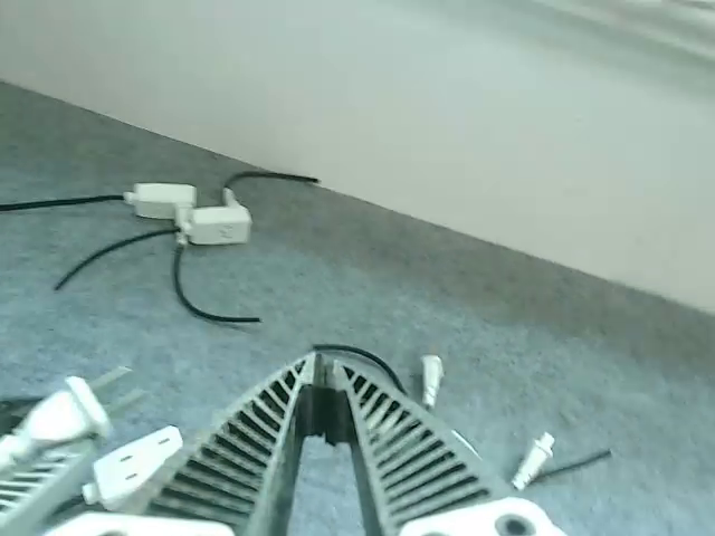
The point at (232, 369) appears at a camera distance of 0.394 m.
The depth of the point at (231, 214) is 0.473 m.
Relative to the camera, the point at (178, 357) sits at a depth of 0.391 m.
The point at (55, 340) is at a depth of 0.382 m.
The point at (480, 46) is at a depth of 0.443 m.
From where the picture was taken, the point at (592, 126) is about 0.460 m away.
